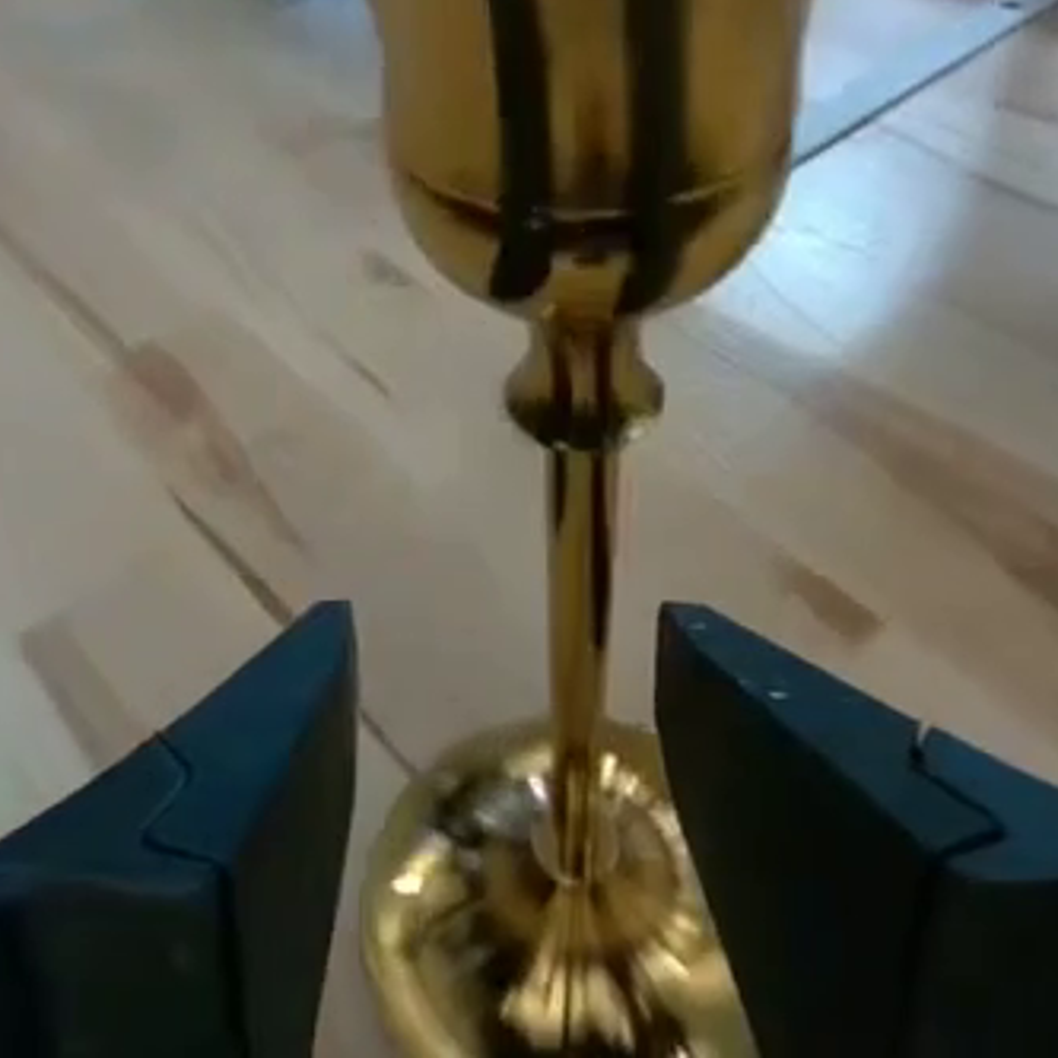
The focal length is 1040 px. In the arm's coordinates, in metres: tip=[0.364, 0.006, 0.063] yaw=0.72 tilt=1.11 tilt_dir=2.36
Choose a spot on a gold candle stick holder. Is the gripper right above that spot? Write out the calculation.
Gold candle stick holder: at (586, 30)
Spot straight below the gripper: (529, 653)
Error right in the image: about 0.008 m
Error up in the image: about 0.002 m
Image right, in the arm's axes = (cos(yaw), sin(yaw)) = (cos(0.72), sin(0.72)) = (0.752, 0.659)
Image up, in the arm's axes = (-sin(yaw), cos(yaw)) = (-0.659, 0.752)
Move = error right * image right + error up * image up = 0.008 * (0.752, 0.659) + 0.002 * (-0.659, 0.752) = (0.005, 0.007) m
Goal = tip + move = (0.364, 0.006) + (0.005, 0.007) = (0.369, 0.013) m
Length of the move = sqrt(0.005^2 + 0.007^2) = 0.009 m
Lined up (within 0.02 m)? 0.009 < 0.02, so yes
